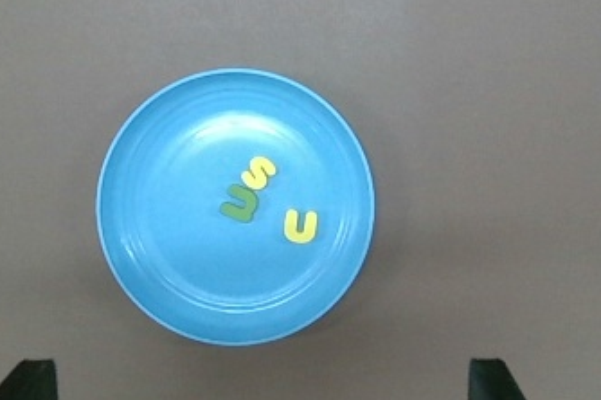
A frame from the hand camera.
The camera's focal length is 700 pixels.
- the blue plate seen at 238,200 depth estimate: 51.4 cm.
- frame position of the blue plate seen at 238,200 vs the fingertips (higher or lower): Higher.
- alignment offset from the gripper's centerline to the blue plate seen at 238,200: Left by 4.3 cm and down by 3.6 cm.
